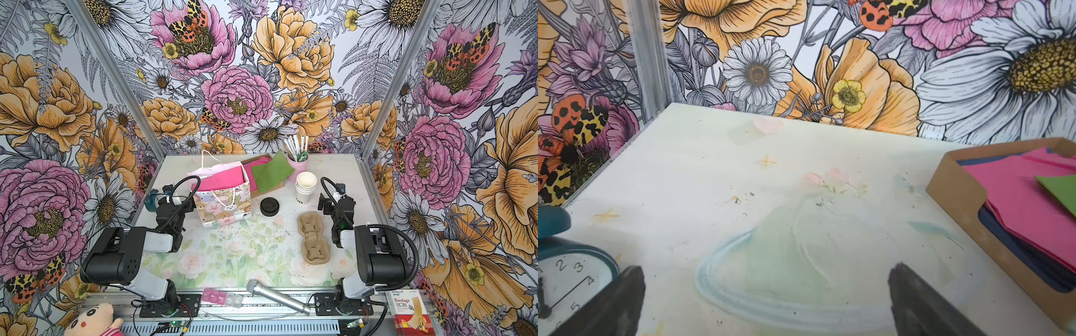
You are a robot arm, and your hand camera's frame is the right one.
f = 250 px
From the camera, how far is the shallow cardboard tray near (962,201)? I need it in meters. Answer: 0.319 m
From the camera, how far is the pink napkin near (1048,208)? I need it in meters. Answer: 0.303 m
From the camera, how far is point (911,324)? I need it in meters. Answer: 0.095 m
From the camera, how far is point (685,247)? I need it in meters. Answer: 0.236 m
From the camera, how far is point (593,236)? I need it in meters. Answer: 0.223 m
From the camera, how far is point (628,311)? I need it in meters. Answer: 0.083 m
